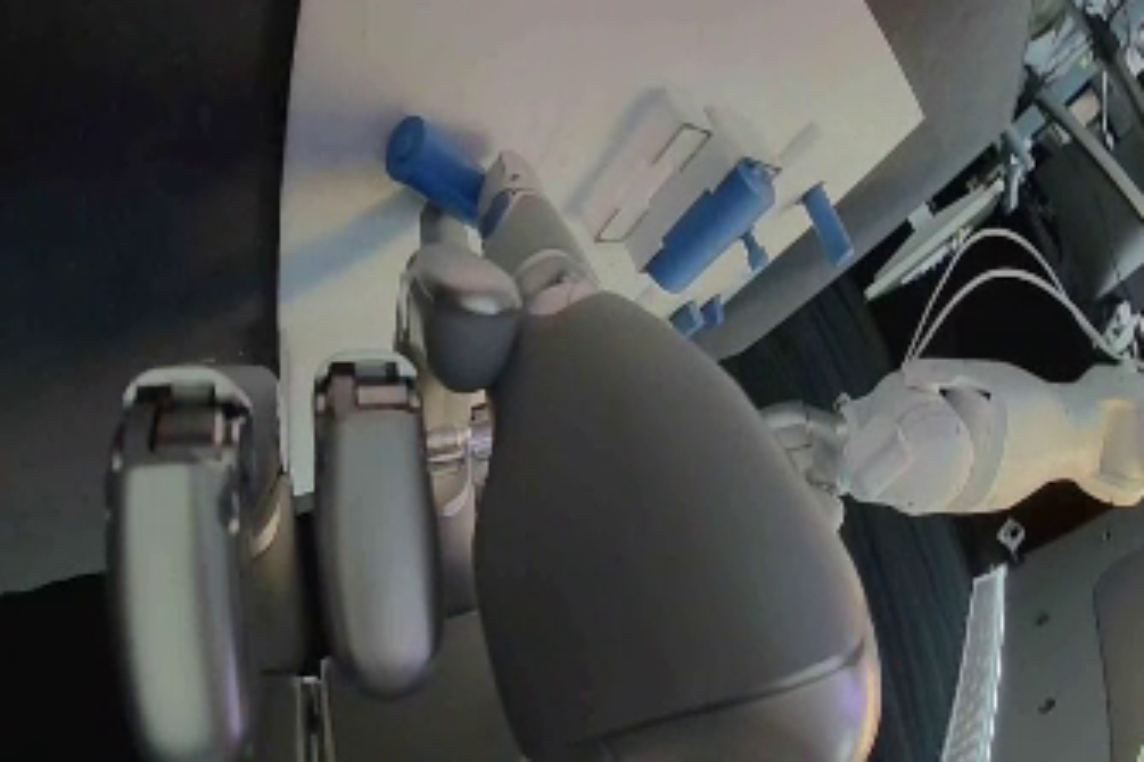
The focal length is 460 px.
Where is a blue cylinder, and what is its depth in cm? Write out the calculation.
Pixel: (718, 220)
Endpoints: (657, 281), (766, 173)
Size in pixels = √((766 - 657)² + (281 - 173)²) = 153 px
Physical size ≈ 6.0 cm
Depth = focal length · physical size / size in pixels = 460 · 6.0 / 153 = 18.0 cm
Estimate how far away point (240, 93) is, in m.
0.083
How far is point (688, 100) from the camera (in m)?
0.144
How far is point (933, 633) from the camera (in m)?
1.499
